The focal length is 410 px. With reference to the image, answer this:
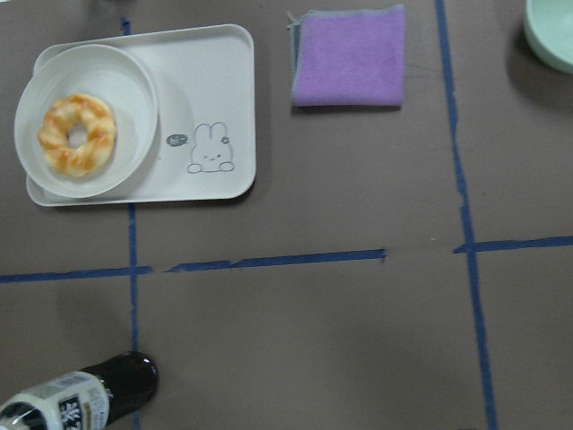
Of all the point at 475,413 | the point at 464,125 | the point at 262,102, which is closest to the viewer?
the point at 475,413

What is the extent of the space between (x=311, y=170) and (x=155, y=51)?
26.3 cm

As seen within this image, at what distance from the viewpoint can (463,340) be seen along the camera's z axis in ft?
1.435

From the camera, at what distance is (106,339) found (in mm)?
507

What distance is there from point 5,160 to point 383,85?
0.508 meters

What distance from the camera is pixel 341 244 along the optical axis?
1.549 feet

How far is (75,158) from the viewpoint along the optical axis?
508 millimetres

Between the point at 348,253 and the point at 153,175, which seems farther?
the point at 153,175

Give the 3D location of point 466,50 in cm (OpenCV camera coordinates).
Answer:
(20.5, -18.7, 47.4)

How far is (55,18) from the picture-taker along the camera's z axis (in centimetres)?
57.9

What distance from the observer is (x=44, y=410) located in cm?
33.0

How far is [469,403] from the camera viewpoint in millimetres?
428

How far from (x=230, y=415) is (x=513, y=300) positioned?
33.4 cm

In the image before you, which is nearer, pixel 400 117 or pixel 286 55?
pixel 400 117

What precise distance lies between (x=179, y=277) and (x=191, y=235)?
5.3 cm

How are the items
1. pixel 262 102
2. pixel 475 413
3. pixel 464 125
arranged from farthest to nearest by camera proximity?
pixel 262 102 > pixel 464 125 > pixel 475 413

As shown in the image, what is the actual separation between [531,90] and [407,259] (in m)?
0.232

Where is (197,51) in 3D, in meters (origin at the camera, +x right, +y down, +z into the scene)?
(-0.116, -0.208, 0.531)

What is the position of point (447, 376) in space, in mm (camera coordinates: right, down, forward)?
(168, 172, 435)

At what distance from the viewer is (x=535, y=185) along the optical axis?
0.444 m

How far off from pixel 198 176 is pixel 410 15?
31.9 centimetres

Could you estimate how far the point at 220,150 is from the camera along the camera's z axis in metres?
0.510

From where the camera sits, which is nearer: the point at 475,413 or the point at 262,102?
the point at 475,413
